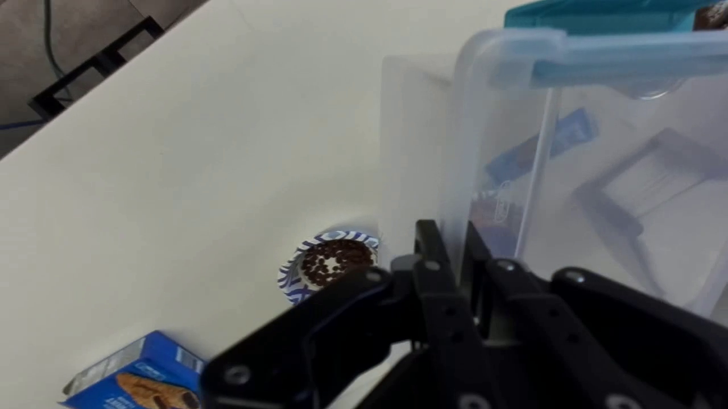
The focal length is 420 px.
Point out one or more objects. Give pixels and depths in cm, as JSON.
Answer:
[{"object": "blue box", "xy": [141, 378], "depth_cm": 55.7}, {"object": "plate", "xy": [289, 279], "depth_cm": 52.6}]

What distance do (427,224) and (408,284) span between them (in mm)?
41

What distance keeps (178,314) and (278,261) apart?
0.524ft

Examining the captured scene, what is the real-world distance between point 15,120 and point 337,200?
117.0 centimetres

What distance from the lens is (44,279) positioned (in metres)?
0.50

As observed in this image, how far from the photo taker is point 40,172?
1.398 feet

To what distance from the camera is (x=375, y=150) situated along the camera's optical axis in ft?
1.55

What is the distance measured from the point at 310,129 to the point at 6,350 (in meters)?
0.51

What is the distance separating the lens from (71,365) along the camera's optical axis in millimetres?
581

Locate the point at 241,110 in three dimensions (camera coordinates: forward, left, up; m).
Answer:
(0.421, 0.126, 0.097)

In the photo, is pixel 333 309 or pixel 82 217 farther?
pixel 82 217

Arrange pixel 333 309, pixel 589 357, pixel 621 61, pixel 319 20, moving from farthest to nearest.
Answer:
pixel 319 20 → pixel 621 61 → pixel 333 309 → pixel 589 357

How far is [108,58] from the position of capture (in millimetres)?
564

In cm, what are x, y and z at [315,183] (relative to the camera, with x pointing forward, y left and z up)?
(48.2, 5.9, 2.7)

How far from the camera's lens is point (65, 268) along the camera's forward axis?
1.613ft

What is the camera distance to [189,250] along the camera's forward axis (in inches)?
19.89

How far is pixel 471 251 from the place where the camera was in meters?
0.14

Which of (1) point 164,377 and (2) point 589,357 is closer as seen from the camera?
(2) point 589,357
